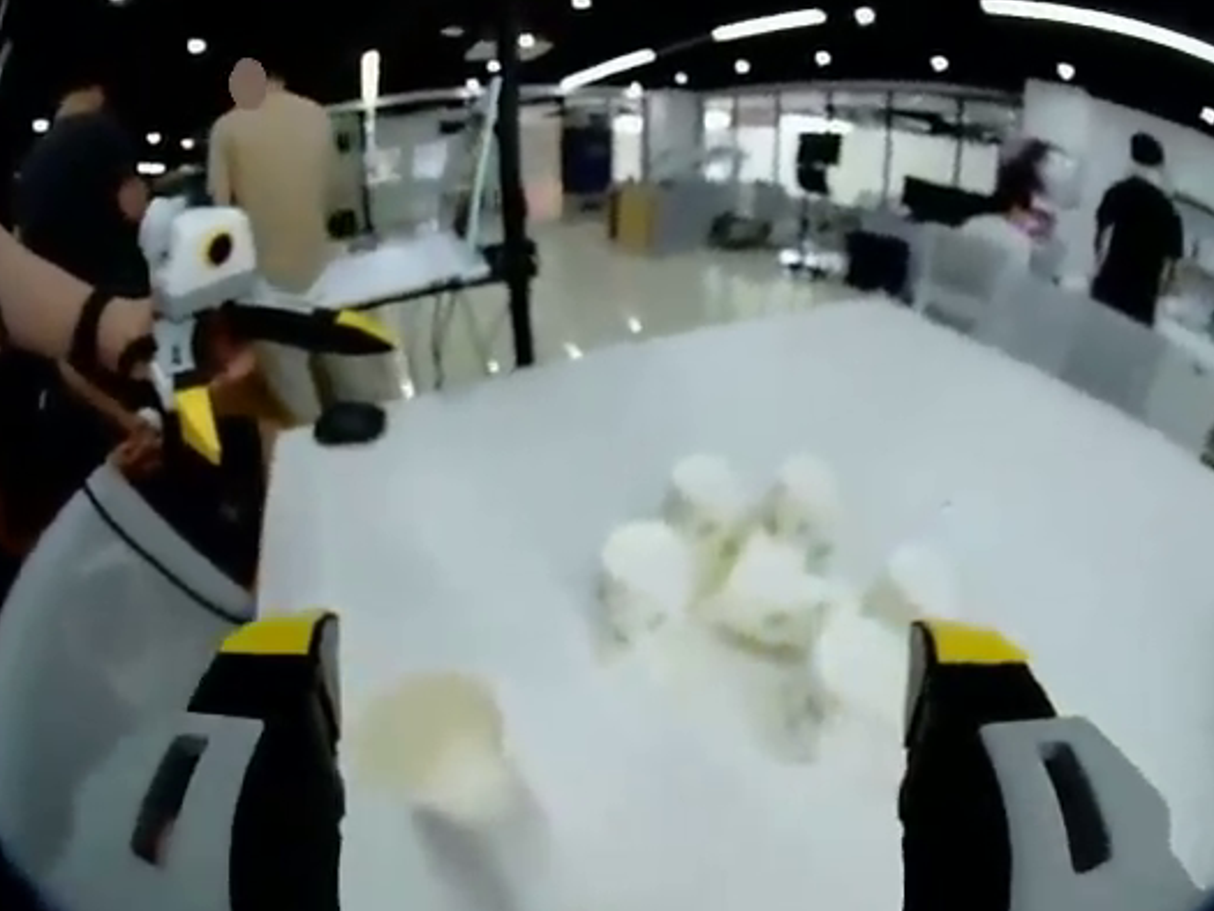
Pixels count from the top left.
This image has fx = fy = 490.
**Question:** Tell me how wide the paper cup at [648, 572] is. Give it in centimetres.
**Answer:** My estimate is 5.4 cm.

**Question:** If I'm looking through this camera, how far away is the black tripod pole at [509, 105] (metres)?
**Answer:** Its depth is about 0.595 m.

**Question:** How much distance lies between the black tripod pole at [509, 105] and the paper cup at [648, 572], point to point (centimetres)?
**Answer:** They're about 65.4 cm apart.

